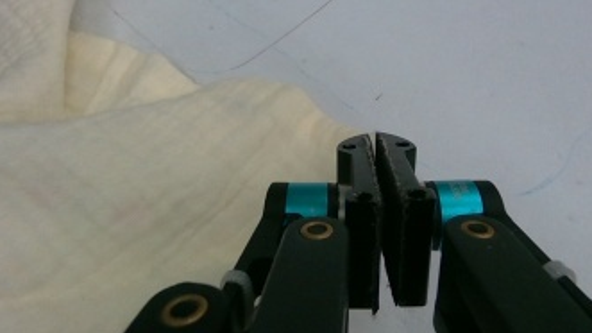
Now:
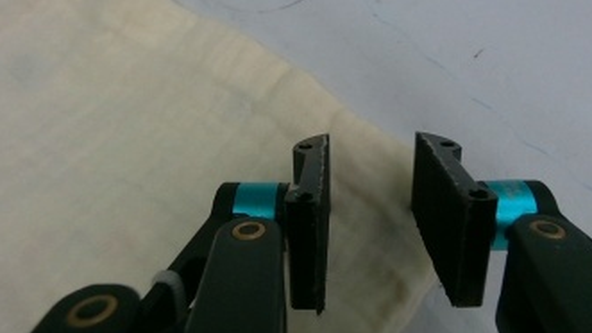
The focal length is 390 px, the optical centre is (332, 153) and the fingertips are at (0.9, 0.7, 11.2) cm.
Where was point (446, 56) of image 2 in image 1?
[355, 100]
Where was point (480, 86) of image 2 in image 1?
[380, 121]
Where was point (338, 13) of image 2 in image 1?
[274, 71]
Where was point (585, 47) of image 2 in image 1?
[456, 88]
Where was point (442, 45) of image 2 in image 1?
[352, 92]
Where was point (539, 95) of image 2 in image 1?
[423, 125]
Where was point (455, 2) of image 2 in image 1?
[361, 60]
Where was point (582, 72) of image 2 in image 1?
[454, 107]
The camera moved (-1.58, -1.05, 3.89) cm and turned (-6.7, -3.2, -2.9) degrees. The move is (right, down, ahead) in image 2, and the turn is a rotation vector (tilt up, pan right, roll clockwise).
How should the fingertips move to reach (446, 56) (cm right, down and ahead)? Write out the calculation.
Match in image 1: (355, 100)
Lens distortion: small
With the camera's turn undone = (355, 100) rotated by (6.7, 3.2, 2.9) degrees = (382, 54)
Parallax in x = 382 - 446 = -64 px
Pixels from centre = 382 - 332 = 50 px
Depth = (focal length × move right - pixels from centre × move ahead) / parallax = (390 × (-1.58) - 50 × 3.89) / (-64) = (-616.2 - 194.5) / (-64) = -810.7 / (-64) = 12.7 cm
Right of the camera = (x - centre x) × depth / focal length = (446 - 332) × 12.7 / 390 = 3.7 cm
Down from the camera = (y - centre y) × depth / focal length = (56 - 153) × 12.7 / 390 = -3.2 cm
Offset = (right, down, depth) - fingertips = (3.7, -3.2, 12.7) - (0.9, 0.7, 11.2) = (2.8, -3.9, 1.5) cm
Would the fingertips close on that exact spot? no
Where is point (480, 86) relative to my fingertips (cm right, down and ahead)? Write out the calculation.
Match in image 1: (380, 121)
Lens distortion: small
With the camera's turn undone = (380, 121) rotated by (6.7, 3.2, 2.9) degrees = (406, 77)
Parallax in x = 406 - 480 = -74 px
Pixels from centre = 406 - 332 = 74 px
Depth = (focal length × move right - pixels from centre × move ahead) / parallax = (390 × (-1.58) - 74 × 3.89) / (-74) = (-616.2 - 287.86) / (-74) = -904.06 / (-74) = 12.2 cm
Right of the camera = (x - centre x) × depth / focal length = (480 - 332) × 12.2 / 390 = 4.6 cm
Down from the camera = (y - centre y) × depth / focal length = (86 - 153) × 12.2 / 390 = -2.1 cm
Offset = (right, down, depth) - fingertips = (4.6, -2.1, 12.2) - (0.9, 0.7, 11.2) = (3.7, -2.8, 1.0) cm
Would the fingertips close on that exact spot? no
